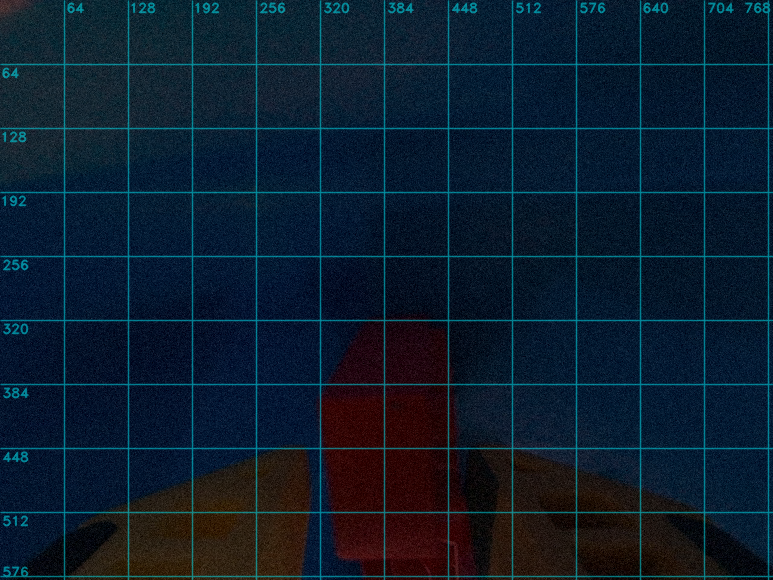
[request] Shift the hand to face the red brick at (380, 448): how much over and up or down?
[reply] Depth aside, aligning with the red brick at (380, 448) needs a move of 0.1 cm to the left and 1.2 cm up.
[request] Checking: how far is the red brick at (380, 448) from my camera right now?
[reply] The red brick at (380, 448) is at a depth of 8.1 cm.
